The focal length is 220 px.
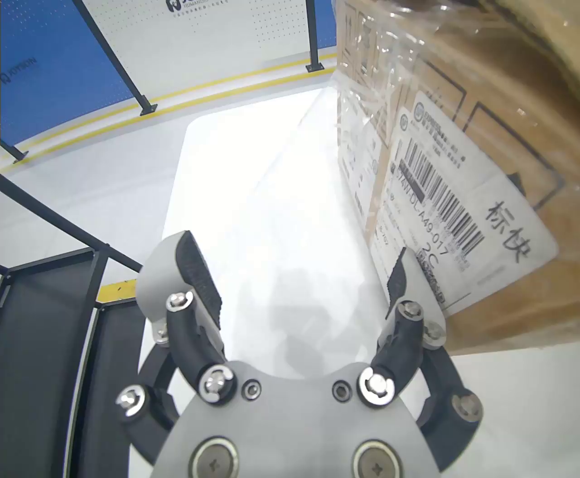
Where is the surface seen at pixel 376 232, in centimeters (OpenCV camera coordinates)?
(6.2, -0.5, 16.6)

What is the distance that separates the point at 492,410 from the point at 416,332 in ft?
0.417

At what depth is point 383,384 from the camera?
5.6 centimetres

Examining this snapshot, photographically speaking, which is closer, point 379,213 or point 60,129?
point 379,213

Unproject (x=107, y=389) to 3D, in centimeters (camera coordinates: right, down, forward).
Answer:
(-46.6, 37.1, 49.5)

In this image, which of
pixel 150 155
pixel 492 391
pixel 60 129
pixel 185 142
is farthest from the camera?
pixel 60 129

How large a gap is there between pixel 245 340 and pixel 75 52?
223.1 cm

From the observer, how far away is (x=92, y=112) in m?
1.592

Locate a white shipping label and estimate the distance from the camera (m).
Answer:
[458, 199], 0.073 m

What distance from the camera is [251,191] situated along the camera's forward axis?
27.0 centimetres

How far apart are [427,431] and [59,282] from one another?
681mm

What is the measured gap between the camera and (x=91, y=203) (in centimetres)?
102.7

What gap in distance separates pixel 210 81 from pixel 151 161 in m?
1.059

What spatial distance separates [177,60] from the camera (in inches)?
61.39

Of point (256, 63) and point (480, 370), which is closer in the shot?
point (480, 370)

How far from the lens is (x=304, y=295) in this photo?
0.192 m

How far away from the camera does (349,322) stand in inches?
6.88

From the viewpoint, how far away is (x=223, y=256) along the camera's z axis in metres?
0.225
